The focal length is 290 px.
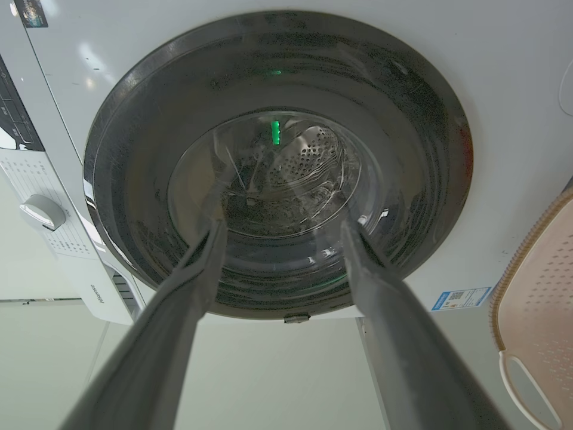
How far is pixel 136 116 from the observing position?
28.9 centimetres

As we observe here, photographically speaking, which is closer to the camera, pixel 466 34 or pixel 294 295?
pixel 466 34

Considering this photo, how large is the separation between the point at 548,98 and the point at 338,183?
0.942 feet

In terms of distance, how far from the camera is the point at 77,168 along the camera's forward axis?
1.218ft

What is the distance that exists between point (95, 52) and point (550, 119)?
21.87 inches

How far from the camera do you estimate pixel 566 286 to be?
1.467 ft

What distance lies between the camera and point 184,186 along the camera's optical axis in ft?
1.310

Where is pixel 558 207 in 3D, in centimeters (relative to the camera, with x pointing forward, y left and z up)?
(36.2, -33.8, 0.9)

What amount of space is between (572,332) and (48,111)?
2.625 feet

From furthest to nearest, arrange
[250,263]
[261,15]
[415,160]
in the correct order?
[250,263] > [415,160] > [261,15]

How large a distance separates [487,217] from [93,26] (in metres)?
0.596

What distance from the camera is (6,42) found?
0.280 meters

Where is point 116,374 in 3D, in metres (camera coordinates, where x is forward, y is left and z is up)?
(0.061, 0.036, -0.034)

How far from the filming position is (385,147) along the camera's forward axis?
363mm

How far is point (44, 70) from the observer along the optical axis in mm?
297

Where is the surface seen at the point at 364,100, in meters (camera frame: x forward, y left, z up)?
(0.313, -0.082, 0.123)

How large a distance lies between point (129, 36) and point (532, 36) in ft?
1.411

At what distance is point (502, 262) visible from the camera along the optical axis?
0.576m

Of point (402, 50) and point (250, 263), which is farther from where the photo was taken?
point (250, 263)

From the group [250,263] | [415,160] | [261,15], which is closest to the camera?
[261,15]

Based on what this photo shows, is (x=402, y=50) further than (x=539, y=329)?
No

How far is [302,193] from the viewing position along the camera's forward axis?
0.480m

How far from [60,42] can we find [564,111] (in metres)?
0.604
